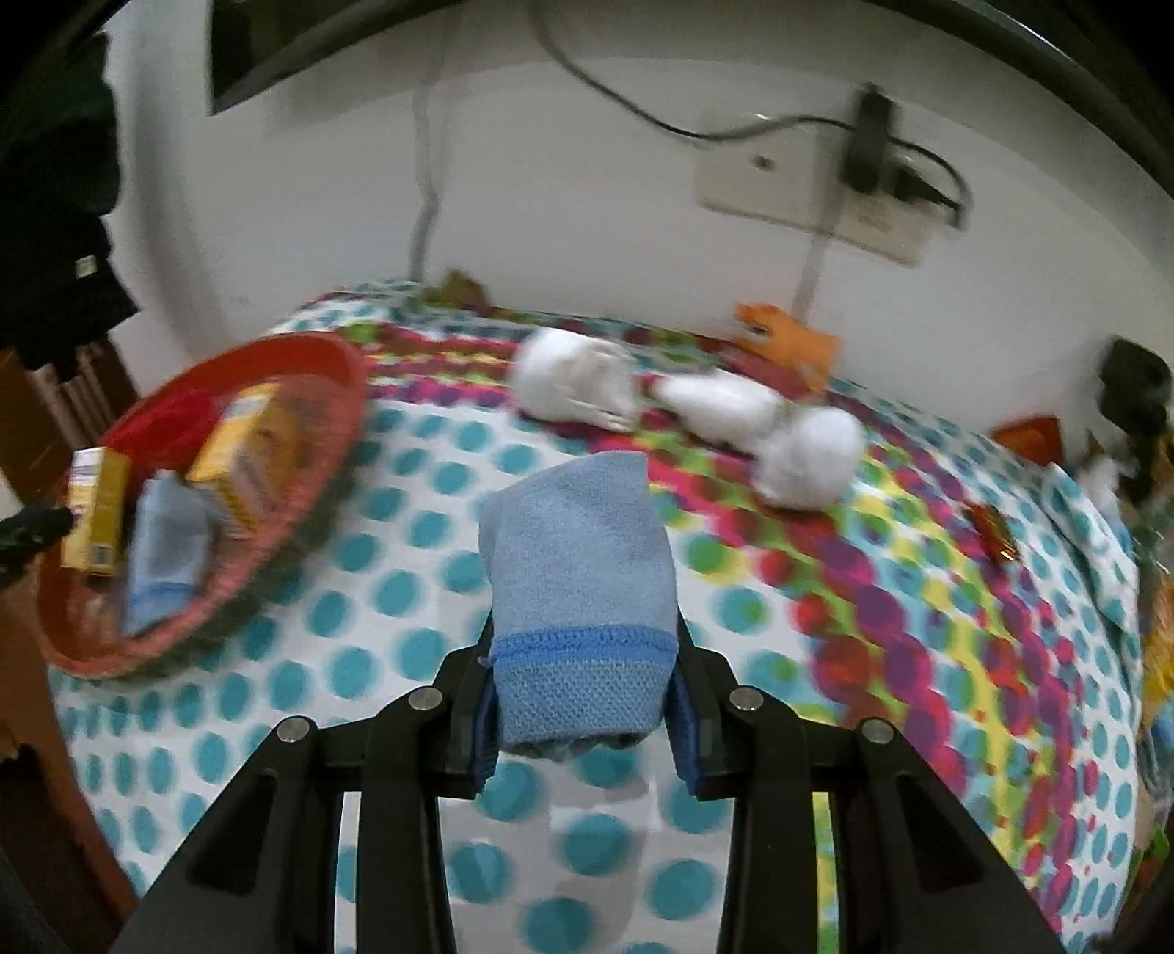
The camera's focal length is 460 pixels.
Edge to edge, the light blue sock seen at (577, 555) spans 4 centimetres.
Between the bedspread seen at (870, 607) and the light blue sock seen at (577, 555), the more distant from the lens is the bedspread.
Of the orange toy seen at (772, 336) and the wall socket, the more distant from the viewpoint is the orange toy.
